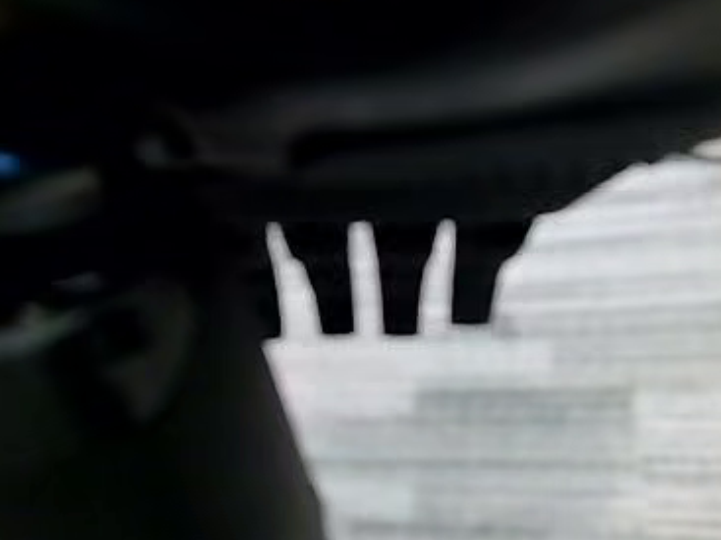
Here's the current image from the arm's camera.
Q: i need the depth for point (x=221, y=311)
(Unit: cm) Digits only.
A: 7.2
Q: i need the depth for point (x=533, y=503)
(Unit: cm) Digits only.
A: 49.1
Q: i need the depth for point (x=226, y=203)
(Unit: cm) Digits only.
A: 6.6
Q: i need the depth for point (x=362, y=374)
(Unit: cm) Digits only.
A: 60.3
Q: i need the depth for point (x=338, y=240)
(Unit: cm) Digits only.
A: 10.2
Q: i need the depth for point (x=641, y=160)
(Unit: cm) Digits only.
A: 6.2
